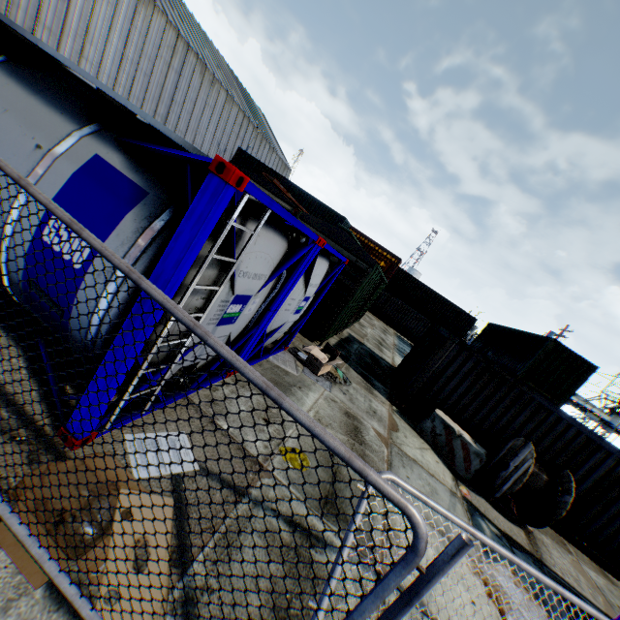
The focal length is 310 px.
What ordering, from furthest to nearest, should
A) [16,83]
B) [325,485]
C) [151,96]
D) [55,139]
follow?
1. [151,96]
2. [325,485]
3. [16,83]
4. [55,139]

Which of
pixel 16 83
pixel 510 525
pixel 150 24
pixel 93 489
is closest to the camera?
pixel 93 489

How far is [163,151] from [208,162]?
630 mm

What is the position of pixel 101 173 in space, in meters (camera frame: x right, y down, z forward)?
(-2.00, -1.30, 2.97)

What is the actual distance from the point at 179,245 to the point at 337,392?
6.60 metres

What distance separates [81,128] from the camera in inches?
125

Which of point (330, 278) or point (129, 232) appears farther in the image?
point (330, 278)

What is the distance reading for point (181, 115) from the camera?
1273 inches

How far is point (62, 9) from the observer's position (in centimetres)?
2069

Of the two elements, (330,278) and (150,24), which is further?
(150,24)

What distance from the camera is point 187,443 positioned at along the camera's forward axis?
3.85 meters

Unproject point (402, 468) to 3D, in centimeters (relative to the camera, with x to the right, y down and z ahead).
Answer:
(202, 346, 677)

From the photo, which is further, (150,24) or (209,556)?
(150,24)

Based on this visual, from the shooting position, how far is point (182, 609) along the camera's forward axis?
7.97 ft

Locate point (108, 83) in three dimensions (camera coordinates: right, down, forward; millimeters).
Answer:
(-16211, -18242, 25000)

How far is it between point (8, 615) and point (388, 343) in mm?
21956

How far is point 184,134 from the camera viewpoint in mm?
33625

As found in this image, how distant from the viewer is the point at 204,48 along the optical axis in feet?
118

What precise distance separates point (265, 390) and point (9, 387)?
3205 millimetres

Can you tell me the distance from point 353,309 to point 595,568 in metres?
10.3

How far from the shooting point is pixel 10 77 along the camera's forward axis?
338 cm

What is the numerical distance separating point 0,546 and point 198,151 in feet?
10.8

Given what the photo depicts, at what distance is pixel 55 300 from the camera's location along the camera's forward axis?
10.1ft
